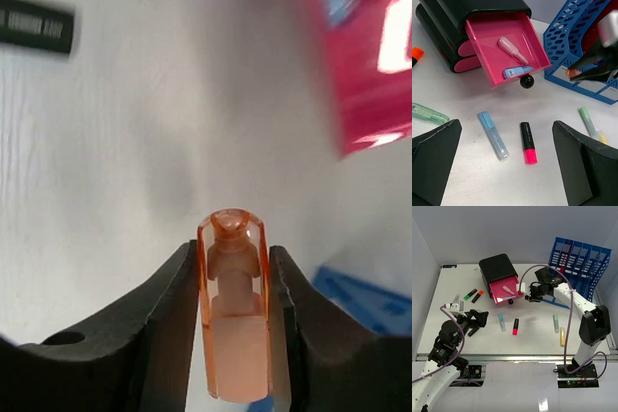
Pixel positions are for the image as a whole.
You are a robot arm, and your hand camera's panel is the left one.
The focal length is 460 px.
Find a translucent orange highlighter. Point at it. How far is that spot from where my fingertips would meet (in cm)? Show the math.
Where the fingertips would meet: at (234, 255), depth ≈ 14.9 cm
Translucent orange highlighter: at (233, 338), depth ≈ 14.4 cm
Forward = object depth − fingertip depth = 14.4 − 14.9 = -0.5 cm
Right of the fingertips ≈ 0.0 cm
Down from the fingertips ≈ 2.6 cm
Total distance = √(forward² + right² + down²) = √((-0.5)² + 0.0² + 2.6²) = 2.6 cm
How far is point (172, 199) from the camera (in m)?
0.280
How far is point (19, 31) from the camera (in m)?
0.225
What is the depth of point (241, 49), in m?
0.270
